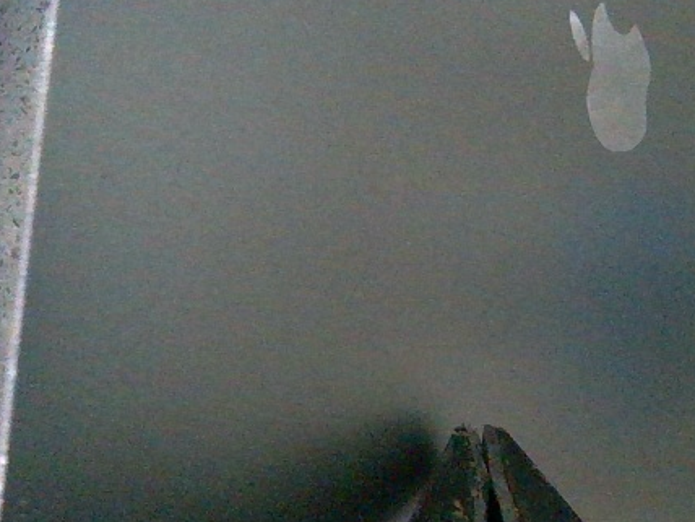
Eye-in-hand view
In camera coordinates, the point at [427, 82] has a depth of 99 mm.
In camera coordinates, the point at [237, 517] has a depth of 79 mm.
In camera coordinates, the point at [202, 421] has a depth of 77 mm.
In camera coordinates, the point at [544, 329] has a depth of 118 mm.
